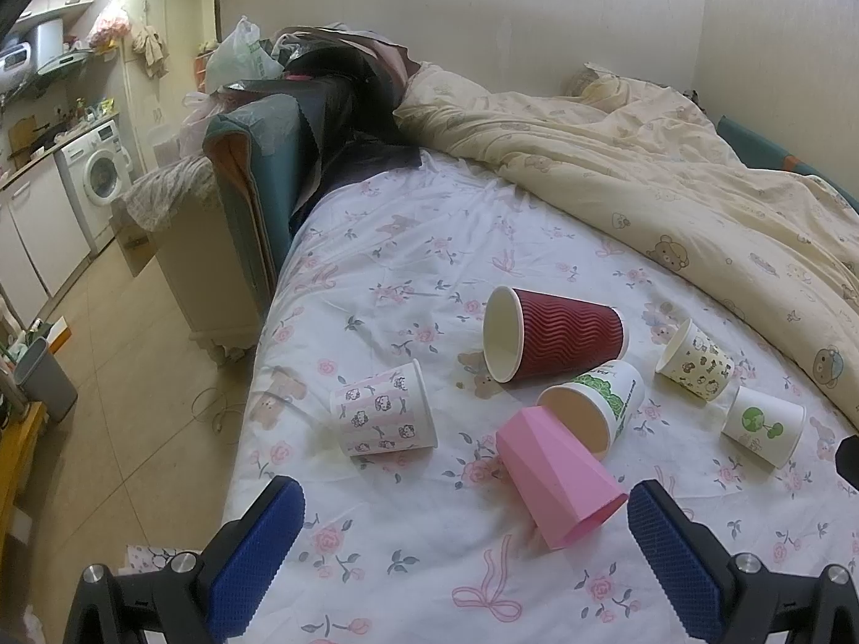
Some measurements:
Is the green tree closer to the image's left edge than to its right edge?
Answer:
no
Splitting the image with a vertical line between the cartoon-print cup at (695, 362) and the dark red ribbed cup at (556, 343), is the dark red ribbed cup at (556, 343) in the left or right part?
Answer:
left
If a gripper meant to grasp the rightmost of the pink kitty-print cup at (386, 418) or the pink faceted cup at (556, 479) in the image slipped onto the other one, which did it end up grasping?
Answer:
the pink kitty-print cup
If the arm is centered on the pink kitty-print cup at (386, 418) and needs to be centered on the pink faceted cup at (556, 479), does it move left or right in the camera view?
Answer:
right
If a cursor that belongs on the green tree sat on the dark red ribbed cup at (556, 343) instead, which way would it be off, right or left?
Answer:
left
